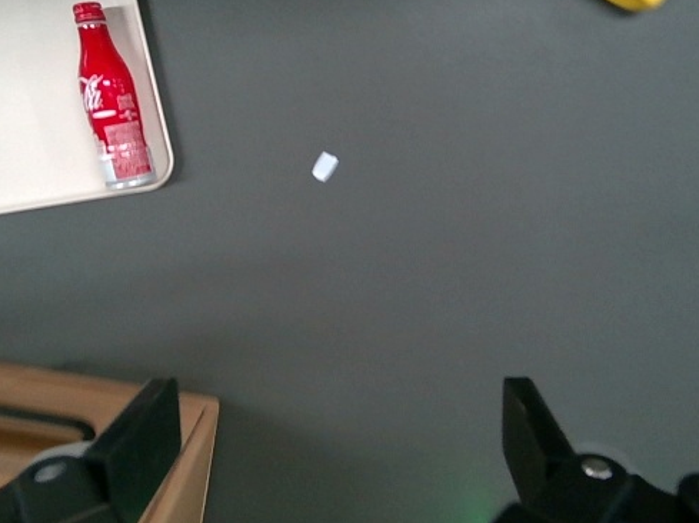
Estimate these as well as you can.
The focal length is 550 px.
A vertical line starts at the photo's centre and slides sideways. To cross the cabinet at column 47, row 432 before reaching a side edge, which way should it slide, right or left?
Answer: Left.
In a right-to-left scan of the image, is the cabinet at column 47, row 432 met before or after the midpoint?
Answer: After.
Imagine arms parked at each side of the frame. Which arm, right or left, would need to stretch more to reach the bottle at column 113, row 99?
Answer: Right.
